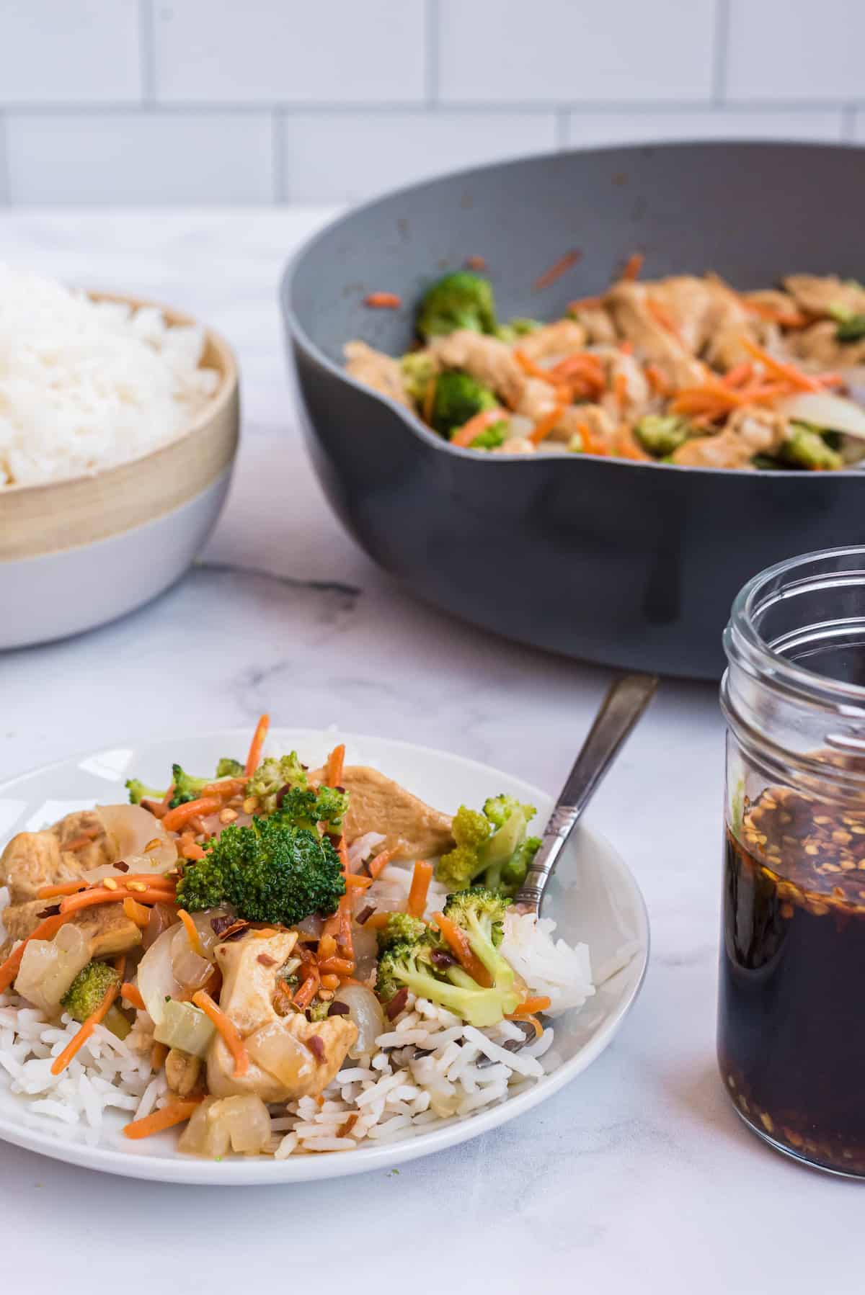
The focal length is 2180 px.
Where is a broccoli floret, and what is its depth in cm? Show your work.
Position in the image: (266, 873)
Endpoints: (180, 878), (340, 871)
Size in the image = √((340 − 180)² + (878 − 871)²) = 160 px
Physical size ≈ 4.4 cm
Distance from the camera = focal length × physical size / size in the image = 2180 × 4.4 / 160 = 60.0 cm
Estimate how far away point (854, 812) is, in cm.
53.8
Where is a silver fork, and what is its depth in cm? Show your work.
Position in the image: (577, 795)
Endpoints: (476, 1064), (628, 675)
Size in the image = √((628 − 476)² + (1064 − 675)²) = 418 px
Physical size ≈ 13.5 cm
Distance from the camera = focal length × physical size / size in the image = 2180 × 13.5 / 418 = 70.4 cm
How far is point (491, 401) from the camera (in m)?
0.904
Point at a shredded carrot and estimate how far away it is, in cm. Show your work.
Position in the image: (113, 897)
Endpoints: (61, 903), (174, 892)
Size in the image = √((174 − 61)² + (903 − 892)²) = 114 px
Physical size ≈ 3.1 cm
Distance from the camera = focal length × physical size / size in the image = 2180 × 3.1 / 114 = 59.3 cm
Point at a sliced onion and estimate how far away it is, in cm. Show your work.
Position in the image: (158, 977)
Endpoints: (154, 1025), (163, 931)
Size in the image = √((163 − 154)² + (1025 − 931)²) = 94 px
Physical size ≈ 2.5 cm
Distance from the camera = focal length × physical size / size in the image = 2180 × 2.5 / 94 = 58.0 cm
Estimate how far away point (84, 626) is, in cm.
83.1
